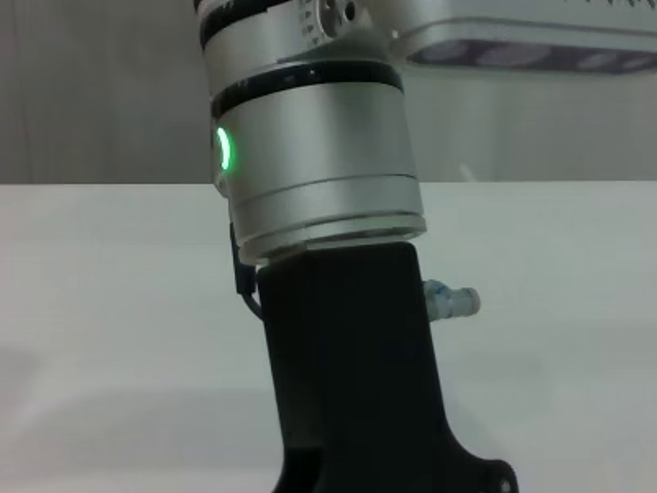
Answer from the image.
Of the surface at (73, 237) and the surface at (529, 490), the more remote from the camera is the surface at (73, 237).
The Euclidean distance from the surface at (124, 230) to the surface at (7, 89) measures 1.13 meters.
The camera is separated from the surface at (178, 224) by 0.64 meters.
The distance separating the surface at (529, 490) and the surface at (73, 237) is roughly 0.32 meters.
